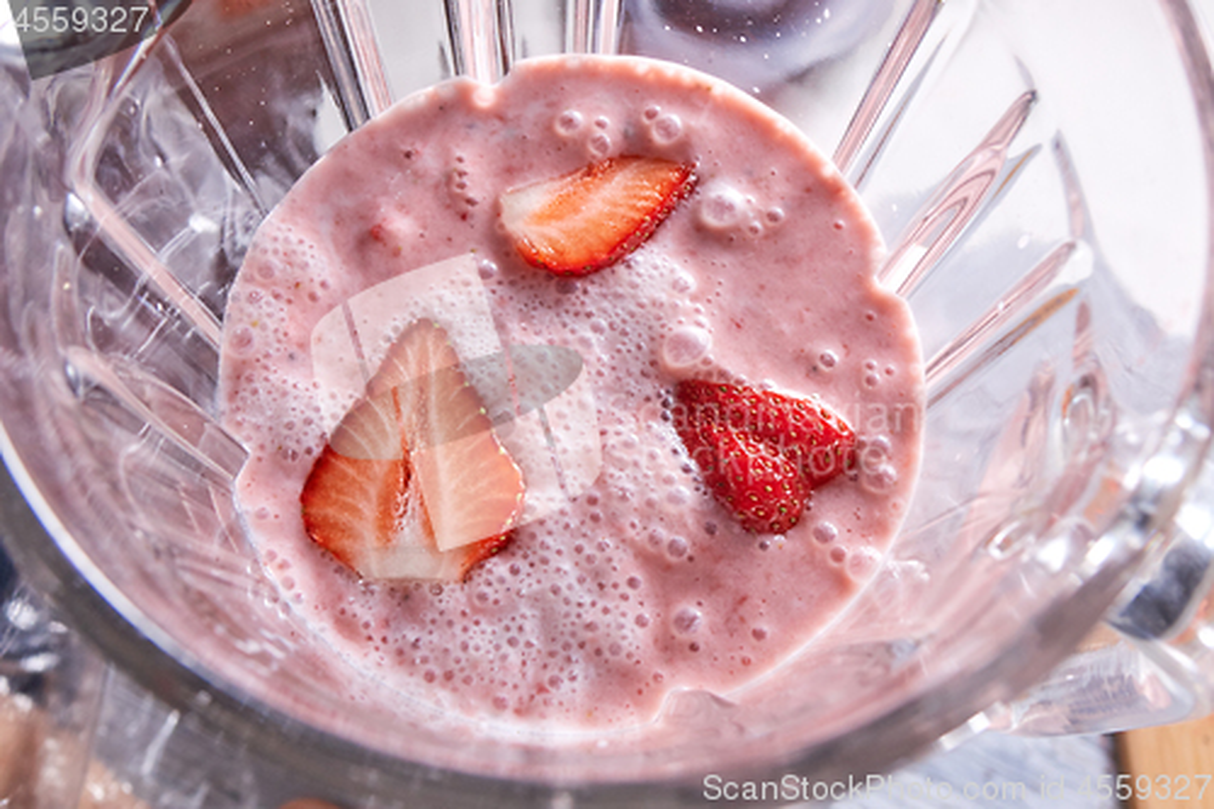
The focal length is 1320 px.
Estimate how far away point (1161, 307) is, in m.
0.184
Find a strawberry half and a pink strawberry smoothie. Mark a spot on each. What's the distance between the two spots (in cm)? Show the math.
Strawberry half: pixel (413, 472), depth ≈ 20.4 cm
Pink strawberry smoothie: pixel (634, 341), depth ≈ 21.3 cm
Gap across the image ≈ 4.0 cm
Depth gap = 21.3 - 20.4 = 0.9 cm
Straight-line distance = sqrt(gap across the image^2 + depth gap^2) = sqrt(4.0^2 + 0.9^2) = 4.1 cm
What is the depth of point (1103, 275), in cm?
19.7
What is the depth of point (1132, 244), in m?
0.193
